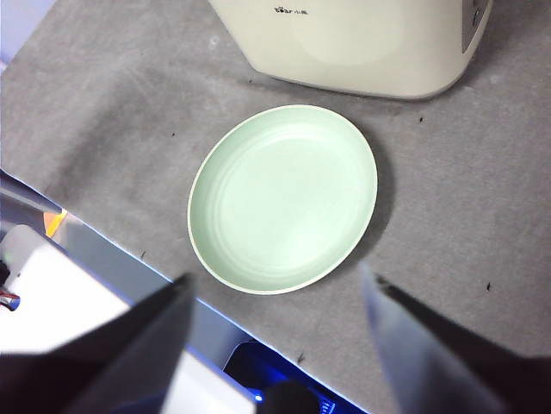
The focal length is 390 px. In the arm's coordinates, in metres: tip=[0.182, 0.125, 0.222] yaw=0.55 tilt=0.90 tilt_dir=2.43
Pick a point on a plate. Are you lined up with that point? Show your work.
Plate: pixel (283, 197)
Where the gripper would land if lowered straight down: (372, 352)
Offset right in the picture: about -0.073 m
Offset up in the picture: about 0.149 m
Picture right, in the arm's axes = (cos(yaw), sin(yaw)) = (cos(0.55), sin(0.55)) = (0.853, 0.523)
Picture up, in the arm's axes = (-sin(yaw), cos(yaw)) = (-0.523, 0.853)
Move = offset right * picture right + offset up * picture up = -0.073 * (0.853, 0.523) + 0.149 * (-0.523, 0.853) = (-0.140, 0.089) m
Goal = tip + move = (0.182, 0.125) + (-0.140, 0.089) = (0.042, 0.214) m
Length of the move = sqrt((-0.140)^2 + 0.089^2) = 0.166 m
Lined up (within 0.02 m)? 0.166 >= 0.02, so no
